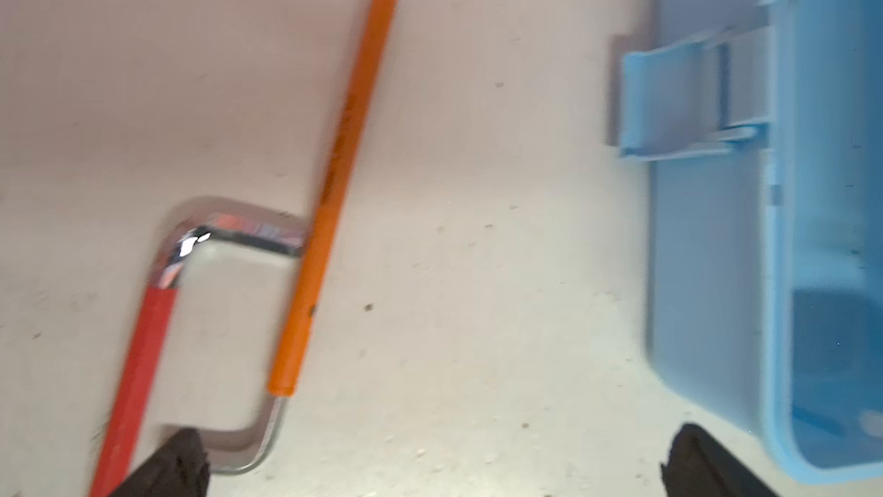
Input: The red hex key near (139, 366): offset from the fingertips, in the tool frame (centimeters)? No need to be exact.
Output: 10 centimeters left, 5 centimeters down, 7 centimeters forward.
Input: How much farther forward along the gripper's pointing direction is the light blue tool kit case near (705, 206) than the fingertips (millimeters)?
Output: 114 millimeters.
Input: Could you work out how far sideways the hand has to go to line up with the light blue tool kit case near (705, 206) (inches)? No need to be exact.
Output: 5 inches right.
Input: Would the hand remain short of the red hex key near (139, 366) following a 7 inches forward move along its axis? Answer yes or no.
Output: No.
